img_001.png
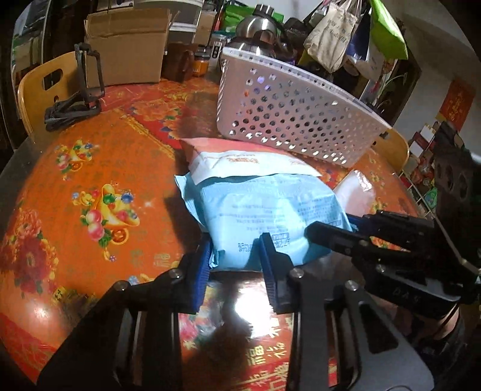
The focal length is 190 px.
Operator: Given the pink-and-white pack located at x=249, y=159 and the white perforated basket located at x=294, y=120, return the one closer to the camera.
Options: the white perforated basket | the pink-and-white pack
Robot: the pink-and-white pack
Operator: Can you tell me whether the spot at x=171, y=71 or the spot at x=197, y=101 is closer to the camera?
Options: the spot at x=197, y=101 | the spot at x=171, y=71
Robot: the spot at x=197, y=101
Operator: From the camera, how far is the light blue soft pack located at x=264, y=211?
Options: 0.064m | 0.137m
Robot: 0.137m
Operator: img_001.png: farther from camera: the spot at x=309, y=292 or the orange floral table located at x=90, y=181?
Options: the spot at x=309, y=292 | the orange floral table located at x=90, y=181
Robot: the orange floral table located at x=90, y=181
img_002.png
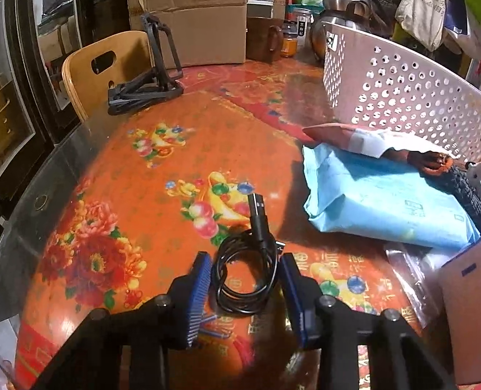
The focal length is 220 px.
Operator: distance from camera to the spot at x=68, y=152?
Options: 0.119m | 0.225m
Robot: 0.225m
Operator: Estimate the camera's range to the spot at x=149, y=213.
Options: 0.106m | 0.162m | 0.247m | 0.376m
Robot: 0.162m
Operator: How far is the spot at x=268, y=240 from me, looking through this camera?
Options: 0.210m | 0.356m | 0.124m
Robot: 0.124m
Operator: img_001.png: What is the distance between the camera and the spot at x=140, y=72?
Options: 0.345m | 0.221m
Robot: 0.345m
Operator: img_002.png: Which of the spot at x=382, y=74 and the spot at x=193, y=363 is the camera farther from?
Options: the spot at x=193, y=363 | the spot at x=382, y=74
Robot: the spot at x=382, y=74
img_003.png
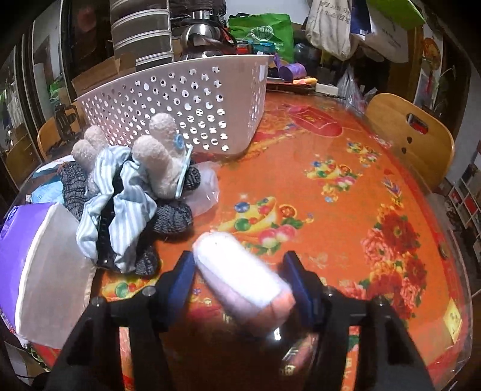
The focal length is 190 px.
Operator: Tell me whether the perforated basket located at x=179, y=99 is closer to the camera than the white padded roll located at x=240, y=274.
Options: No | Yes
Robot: No
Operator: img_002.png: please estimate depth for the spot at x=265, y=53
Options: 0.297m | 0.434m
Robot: 0.434m
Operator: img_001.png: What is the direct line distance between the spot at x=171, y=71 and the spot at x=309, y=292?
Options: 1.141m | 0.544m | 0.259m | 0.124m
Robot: 0.544m
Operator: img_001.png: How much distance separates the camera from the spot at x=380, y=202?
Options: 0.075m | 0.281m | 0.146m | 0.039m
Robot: 0.281m
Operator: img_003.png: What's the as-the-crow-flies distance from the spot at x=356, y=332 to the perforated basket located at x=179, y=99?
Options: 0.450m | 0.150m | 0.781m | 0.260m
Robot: 0.260m
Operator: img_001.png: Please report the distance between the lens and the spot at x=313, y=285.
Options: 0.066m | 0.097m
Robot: 0.066m
